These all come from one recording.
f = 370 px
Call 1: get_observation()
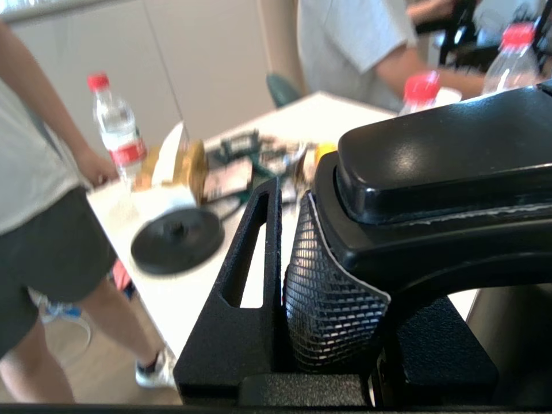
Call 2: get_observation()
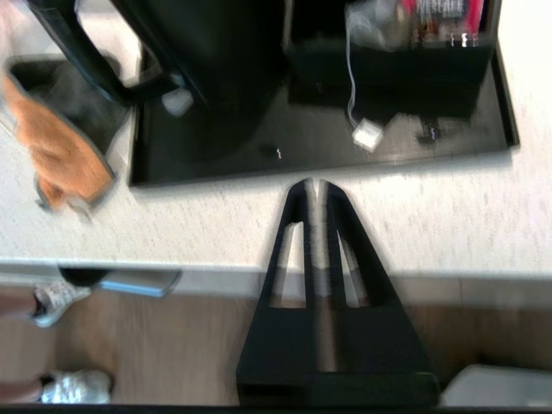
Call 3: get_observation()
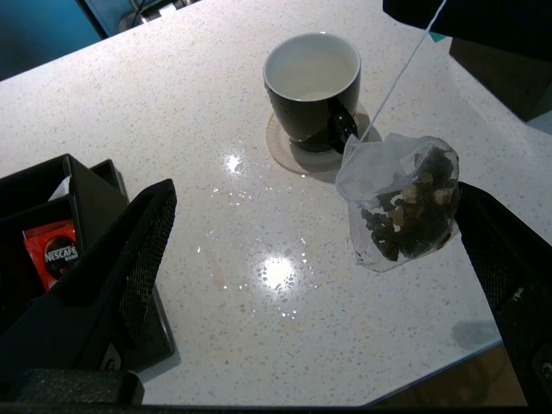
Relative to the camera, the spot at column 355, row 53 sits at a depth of 0.35 m.
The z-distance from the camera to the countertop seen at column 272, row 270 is 0.36 m.
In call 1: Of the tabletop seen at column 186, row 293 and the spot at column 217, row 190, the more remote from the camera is the spot at column 217, row 190.
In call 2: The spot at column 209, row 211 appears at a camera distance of 0.37 m.
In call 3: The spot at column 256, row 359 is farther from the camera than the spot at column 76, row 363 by 0.26 m.
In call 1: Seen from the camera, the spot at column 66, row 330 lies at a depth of 1.55 m.
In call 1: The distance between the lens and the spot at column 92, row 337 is 1.50 m.
